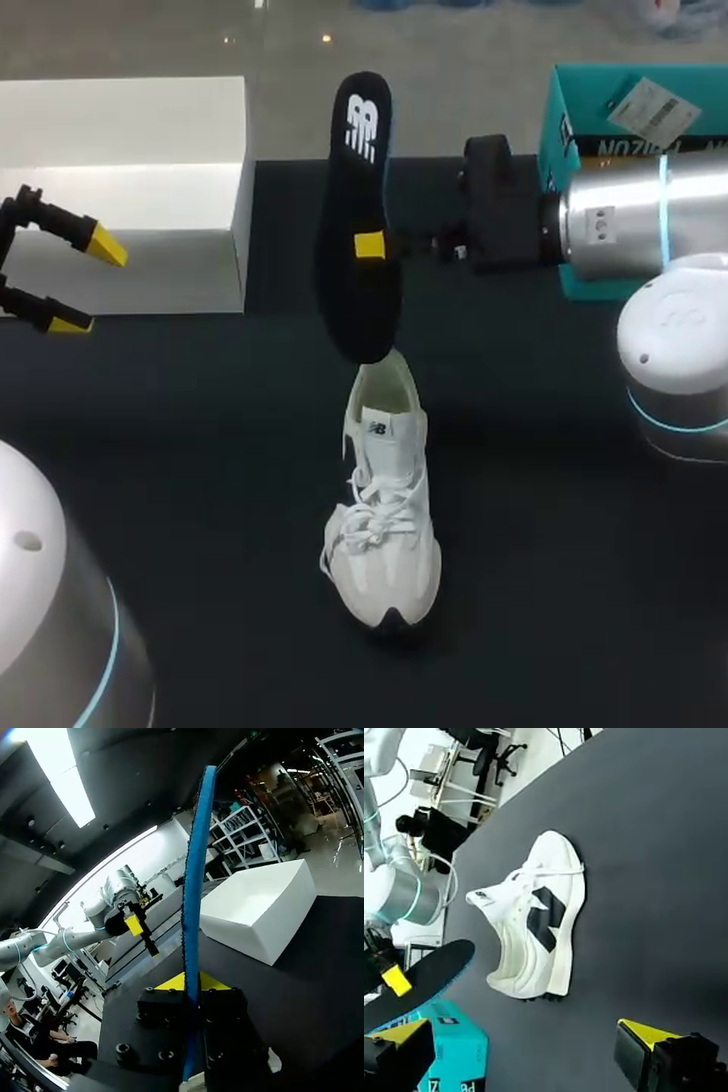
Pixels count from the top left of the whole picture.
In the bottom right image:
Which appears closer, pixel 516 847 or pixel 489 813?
pixel 516 847

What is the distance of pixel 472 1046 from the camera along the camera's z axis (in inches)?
22.23

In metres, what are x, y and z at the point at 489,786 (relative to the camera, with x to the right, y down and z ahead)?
(-0.819, -1.887, 3.516)

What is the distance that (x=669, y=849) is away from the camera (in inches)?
11.70

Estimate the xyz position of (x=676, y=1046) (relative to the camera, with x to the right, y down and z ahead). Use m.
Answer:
(0.045, 0.045, 0.069)

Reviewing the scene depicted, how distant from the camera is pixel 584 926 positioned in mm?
401

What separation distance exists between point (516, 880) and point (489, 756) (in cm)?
297.4

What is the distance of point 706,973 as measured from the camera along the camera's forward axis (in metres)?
0.231

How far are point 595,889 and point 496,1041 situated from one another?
0.435 meters

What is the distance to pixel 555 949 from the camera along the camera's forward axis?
1.289ft

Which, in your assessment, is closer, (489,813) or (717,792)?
(717,792)

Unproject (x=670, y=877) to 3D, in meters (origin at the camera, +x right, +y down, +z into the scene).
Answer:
(0.154, -0.041, 0.290)

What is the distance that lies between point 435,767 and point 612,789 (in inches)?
153.20

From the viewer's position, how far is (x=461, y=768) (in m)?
3.548

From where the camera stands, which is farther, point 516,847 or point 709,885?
point 516,847

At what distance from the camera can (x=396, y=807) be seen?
2.994 metres

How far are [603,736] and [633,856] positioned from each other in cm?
29.1

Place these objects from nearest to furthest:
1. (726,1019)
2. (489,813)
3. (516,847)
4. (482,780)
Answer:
(726,1019) → (516,847) → (489,813) → (482,780)

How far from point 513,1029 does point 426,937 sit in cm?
298.1

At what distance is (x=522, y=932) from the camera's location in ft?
1.215

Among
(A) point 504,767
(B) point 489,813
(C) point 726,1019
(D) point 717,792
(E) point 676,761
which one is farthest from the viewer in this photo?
(B) point 489,813

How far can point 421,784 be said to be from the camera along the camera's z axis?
119.68 inches

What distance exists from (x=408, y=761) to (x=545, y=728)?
7.197 ft
